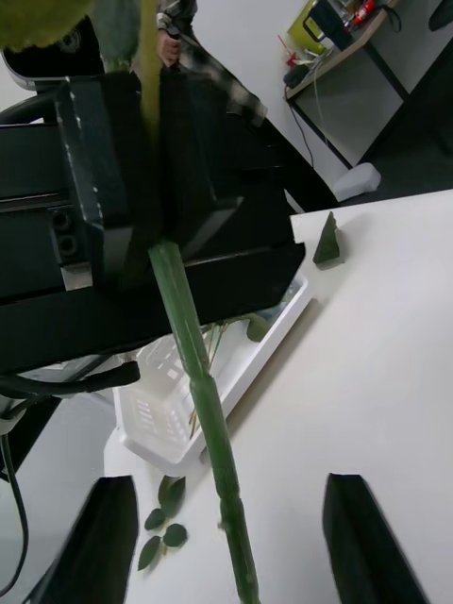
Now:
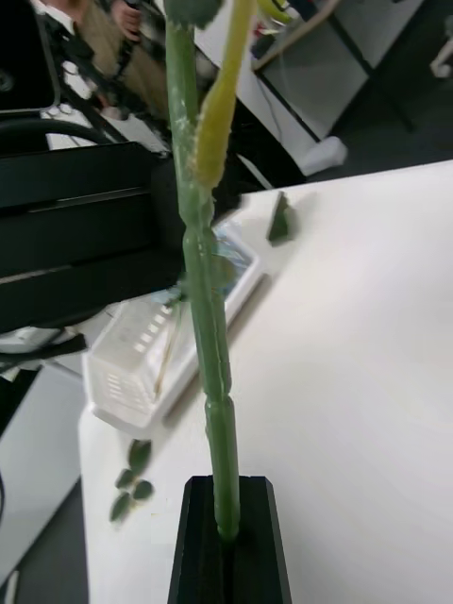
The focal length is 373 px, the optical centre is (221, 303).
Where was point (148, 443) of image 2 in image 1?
[182, 480]
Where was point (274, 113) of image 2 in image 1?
[306, 140]
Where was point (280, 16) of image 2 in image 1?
[315, 47]
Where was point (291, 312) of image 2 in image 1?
[346, 341]
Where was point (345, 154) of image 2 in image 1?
[379, 179]
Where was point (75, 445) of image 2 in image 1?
[97, 471]
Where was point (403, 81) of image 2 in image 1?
[440, 107]
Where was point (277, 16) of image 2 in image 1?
[312, 47]
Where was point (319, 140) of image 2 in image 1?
[351, 166]
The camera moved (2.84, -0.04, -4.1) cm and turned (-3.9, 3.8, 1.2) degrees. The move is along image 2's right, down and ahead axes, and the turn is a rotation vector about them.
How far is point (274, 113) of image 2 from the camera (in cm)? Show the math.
Same point in image 1: (306, 140)
Lens distortion: small
With the camera's turn undone = (306, 140) rotated by (3.9, -3.8, -1.2) degrees = (279, 110)
Shift in x = 279 − 274 = 5 px, too small to triangulate
Estimated depth ≈ 239.5 cm
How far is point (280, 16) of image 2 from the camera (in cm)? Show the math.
Same point in image 1: (315, 47)
Lens distortion: too large to triangulate
Estimated depth ≈ 202.3 cm
